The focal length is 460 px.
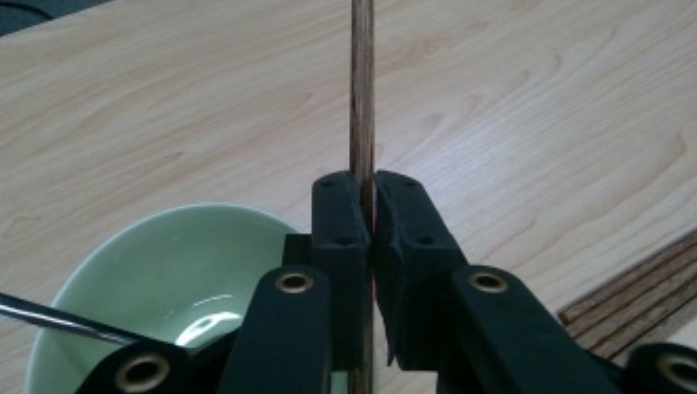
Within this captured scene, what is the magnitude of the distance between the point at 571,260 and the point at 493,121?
10.5 centimetres

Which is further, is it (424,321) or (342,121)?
(342,121)

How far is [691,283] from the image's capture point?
0.27 metres

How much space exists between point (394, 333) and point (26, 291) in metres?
0.24

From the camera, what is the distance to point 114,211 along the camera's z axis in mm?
267

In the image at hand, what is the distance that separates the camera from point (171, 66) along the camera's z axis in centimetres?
32.9

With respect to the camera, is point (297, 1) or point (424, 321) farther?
point (297, 1)

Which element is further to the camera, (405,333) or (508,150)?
(508,150)

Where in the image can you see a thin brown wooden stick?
(361, 47)

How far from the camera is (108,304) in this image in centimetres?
18.8

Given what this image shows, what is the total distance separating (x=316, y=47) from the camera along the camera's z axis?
34.8cm

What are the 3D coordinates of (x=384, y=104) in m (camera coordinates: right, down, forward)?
(0.025, -0.065, 0.323)

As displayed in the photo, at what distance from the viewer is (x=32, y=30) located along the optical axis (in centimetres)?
33.9

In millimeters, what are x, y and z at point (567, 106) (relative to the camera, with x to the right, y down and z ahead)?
(154, -64, 331)

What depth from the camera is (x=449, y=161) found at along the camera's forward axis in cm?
30.1

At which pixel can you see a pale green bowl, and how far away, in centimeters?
(156, 274), 20.3 centimeters

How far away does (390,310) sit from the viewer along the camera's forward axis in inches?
3.42

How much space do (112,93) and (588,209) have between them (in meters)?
0.33

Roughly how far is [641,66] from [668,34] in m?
0.05
